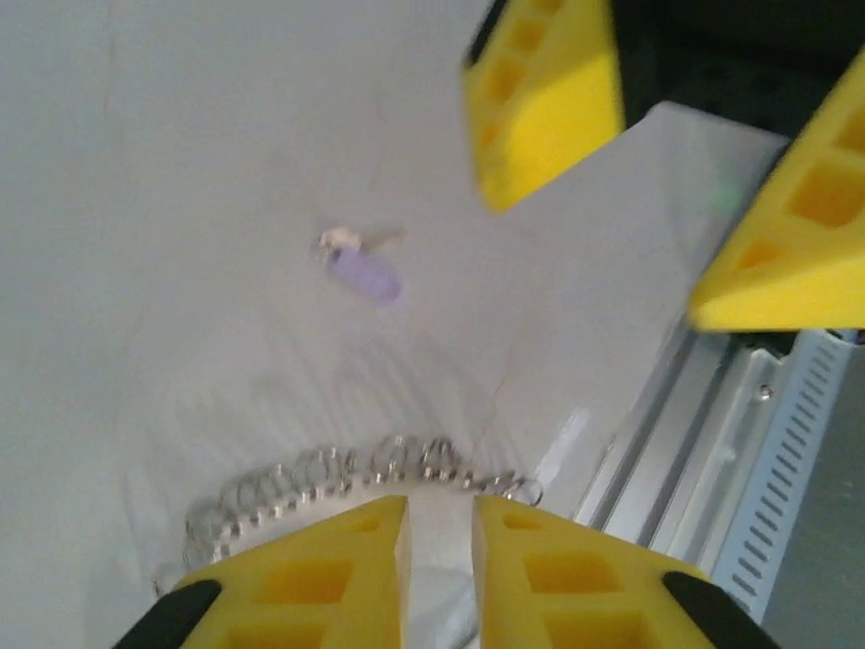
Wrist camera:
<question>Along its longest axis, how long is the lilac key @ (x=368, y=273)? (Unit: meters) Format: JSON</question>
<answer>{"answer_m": 0.046}</answer>
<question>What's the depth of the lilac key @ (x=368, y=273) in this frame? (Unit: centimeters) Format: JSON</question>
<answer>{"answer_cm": 32.0}</answer>
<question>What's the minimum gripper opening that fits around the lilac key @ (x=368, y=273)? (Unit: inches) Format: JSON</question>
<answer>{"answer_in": 0.9}</answer>
